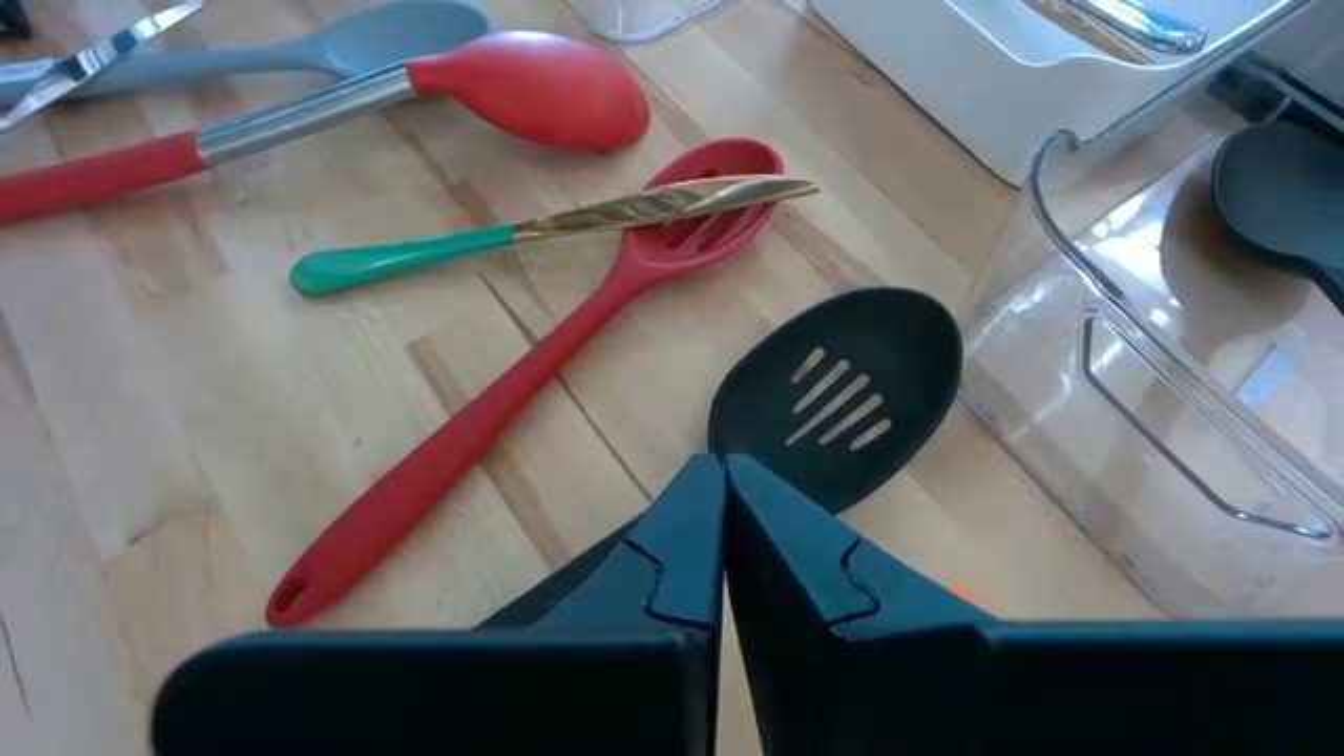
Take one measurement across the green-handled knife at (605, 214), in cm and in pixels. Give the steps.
Real size ≈ 22.0 cm
Opposite edges: (290, 280), (790, 176)
Apparent size = √((790 - 290)² + (280 - 176)²) = 511 px
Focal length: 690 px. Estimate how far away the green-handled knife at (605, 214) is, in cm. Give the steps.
Distance = focal length × real size / apparent size = 690 × 22.0 / 511 = 29.7 cm
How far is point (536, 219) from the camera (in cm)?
31.5
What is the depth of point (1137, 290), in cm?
30.1
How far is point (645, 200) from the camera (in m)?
0.296
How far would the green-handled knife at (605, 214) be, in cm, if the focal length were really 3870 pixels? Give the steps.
Distance = focal length × real size / apparent size = 3870 × 22.0 / 511 = 166.6 cm
